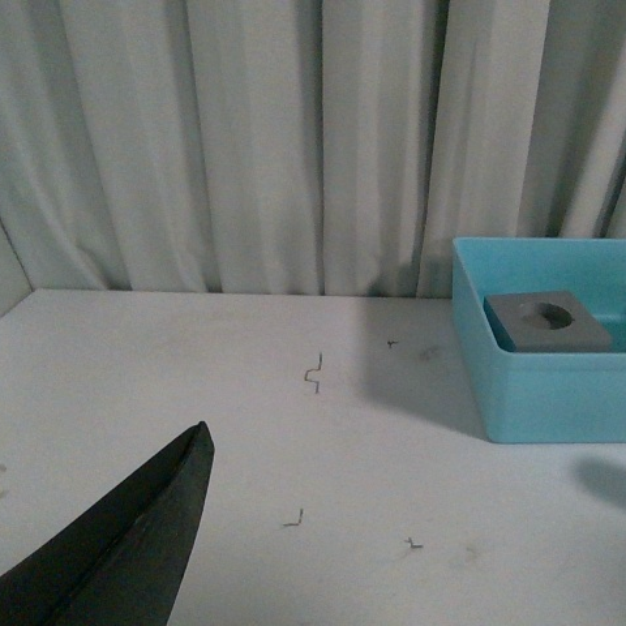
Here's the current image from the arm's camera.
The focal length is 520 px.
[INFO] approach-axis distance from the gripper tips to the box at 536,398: 26.1 centimetres
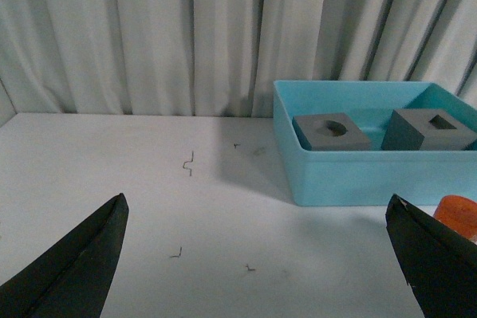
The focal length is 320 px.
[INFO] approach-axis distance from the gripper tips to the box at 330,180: 26.1 centimetres
